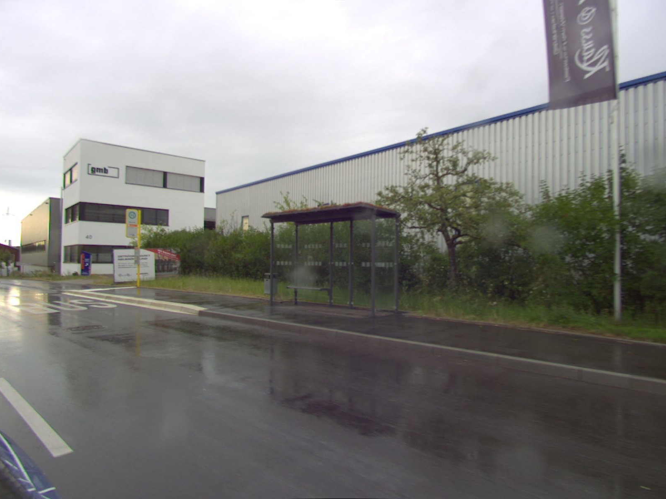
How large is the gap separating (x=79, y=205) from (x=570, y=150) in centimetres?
3896

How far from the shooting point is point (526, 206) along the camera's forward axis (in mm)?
10986

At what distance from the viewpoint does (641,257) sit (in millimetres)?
8347

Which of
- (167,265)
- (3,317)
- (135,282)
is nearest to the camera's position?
(3,317)

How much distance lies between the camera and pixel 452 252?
12.6m

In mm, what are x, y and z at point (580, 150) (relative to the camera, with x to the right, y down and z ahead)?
(7059, -2749, 11671)

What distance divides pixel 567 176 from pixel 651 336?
6818mm

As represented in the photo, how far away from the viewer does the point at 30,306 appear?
1437 cm

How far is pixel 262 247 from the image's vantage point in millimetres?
17327

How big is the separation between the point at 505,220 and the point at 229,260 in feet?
46.5

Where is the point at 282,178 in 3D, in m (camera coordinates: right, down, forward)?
(-2.80, -3.87, 23.41)

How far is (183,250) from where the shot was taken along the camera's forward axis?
23.0 meters

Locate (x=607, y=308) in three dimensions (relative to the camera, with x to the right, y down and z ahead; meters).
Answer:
(5.42, 1.14, 8.09)

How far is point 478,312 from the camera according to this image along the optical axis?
9.27 metres

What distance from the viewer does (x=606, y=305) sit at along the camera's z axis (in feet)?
26.5

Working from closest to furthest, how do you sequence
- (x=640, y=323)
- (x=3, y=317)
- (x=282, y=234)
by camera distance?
(x=640, y=323) < (x=3, y=317) < (x=282, y=234)

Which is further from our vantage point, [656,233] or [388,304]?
[388,304]

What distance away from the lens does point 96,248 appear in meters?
38.3

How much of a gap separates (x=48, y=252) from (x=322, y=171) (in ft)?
133

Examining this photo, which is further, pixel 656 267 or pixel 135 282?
pixel 135 282

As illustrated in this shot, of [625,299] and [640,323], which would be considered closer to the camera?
[640,323]

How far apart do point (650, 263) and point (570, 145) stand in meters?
4.78

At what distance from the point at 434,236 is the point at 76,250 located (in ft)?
118
